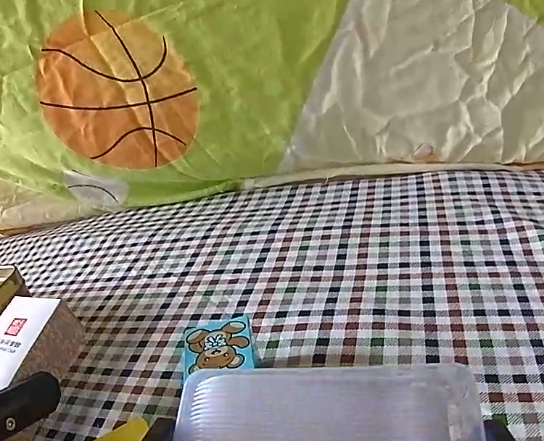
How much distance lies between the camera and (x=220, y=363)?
179 millimetres

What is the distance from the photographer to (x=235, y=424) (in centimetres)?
10.2

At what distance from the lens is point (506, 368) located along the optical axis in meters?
0.18

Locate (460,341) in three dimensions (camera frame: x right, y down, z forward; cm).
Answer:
(9.3, 5.8, 19.9)

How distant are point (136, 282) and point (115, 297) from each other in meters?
0.02

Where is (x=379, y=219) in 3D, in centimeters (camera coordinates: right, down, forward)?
(7.9, -0.1, 32.3)

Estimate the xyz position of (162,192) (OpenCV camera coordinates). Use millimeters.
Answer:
(-108, -29, 431)

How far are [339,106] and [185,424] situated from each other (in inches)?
11.99

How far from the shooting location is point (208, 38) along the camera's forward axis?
0.34 metres

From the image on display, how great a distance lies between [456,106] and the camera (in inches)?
13.51

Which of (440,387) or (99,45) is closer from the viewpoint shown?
(440,387)

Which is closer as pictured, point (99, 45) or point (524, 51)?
point (524, 51)

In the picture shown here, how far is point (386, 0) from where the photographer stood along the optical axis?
31.4 cm

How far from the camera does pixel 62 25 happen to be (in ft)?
1.12

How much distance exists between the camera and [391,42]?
1.079 ft

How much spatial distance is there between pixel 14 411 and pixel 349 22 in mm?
333

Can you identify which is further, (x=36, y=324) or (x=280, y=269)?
(x=280, y=269)

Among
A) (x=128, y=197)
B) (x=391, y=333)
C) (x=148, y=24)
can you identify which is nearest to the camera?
(x=391, y=333)

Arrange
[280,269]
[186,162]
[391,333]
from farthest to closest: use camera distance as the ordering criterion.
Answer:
1. [186,162]
2. [280,269]
3. [391,333]

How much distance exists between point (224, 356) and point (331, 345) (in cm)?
6.1

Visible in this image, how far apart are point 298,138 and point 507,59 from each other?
0.19m

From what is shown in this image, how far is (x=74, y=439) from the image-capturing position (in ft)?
0.63

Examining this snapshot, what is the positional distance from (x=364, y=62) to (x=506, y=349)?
247 millimetres
